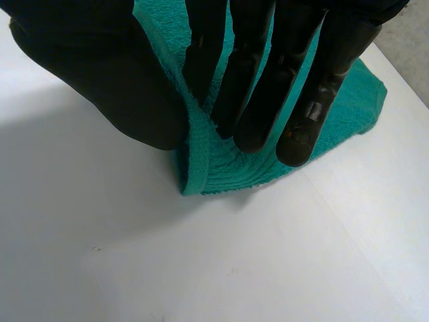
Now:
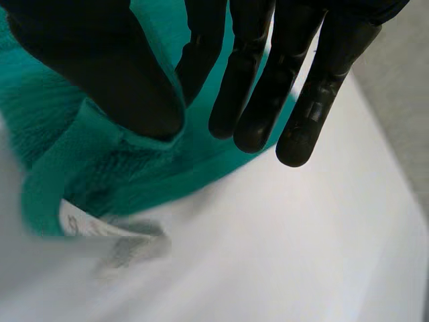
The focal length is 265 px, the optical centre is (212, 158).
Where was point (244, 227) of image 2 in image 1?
[347, 209]
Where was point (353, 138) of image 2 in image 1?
[405, 113]
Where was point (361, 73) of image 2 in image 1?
[392, 50]
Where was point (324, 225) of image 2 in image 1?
[413, 201]
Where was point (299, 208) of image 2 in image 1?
[387, 186]
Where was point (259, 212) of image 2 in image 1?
[355, 192]
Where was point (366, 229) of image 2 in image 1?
out of view
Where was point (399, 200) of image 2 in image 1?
out of view
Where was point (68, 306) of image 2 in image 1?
[218, 307]
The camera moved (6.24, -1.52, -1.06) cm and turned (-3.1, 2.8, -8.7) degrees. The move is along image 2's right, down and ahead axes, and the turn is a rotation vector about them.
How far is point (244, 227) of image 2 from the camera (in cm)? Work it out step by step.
Same point in image 1: (347, 209)
Lens distortion: small
Without the rotation = (347, 209) rotated by (3.1, -2.8, 8.7) degrees = (322, 212)
Disparity in x = 322 - 244 = 78 px
Pixels from centre = 322 - 212 = 110 px
Depth = (focal length × move right - pixels from centre × move ahead) / disparity = (265 × 6.24 - 110 × (-1.06)) / 78 = (1653.6 - (-116.6)) / 78 = 1770.2 / 78 = 22.7 cm
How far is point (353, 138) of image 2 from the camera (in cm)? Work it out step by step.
Same point in image 1: (405, 113)
Lens distortion: small
Without the rotation = (405, 113) rotated by (3.1, -2.8, 8.7) degrees = (393, 128)
Disparity in x = 393 - 353 = 40 px
Pixels from centre = 393 - 212 = 181 px
Depth = (focal length × move right - pixels from centre × move ahead) / disparity = (265 × 6.24 - 181 × (-1.06)) / 40 = (1653.6 - (-191.86)) / 40 = 1845.46 / 40 = 46.1 cm
